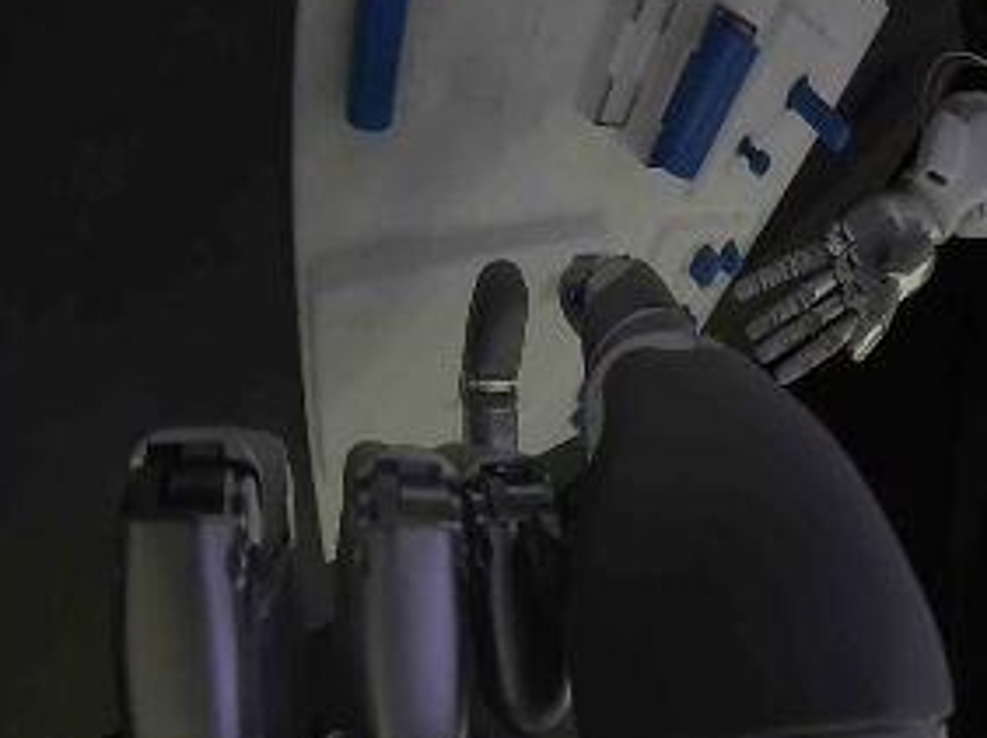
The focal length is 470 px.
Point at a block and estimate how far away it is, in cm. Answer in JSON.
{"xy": [708, 85], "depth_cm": 17.8}
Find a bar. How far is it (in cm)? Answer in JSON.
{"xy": [383, 19], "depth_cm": 10.0}
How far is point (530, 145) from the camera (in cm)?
18.5
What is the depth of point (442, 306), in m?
0.202
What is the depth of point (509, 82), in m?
0.158
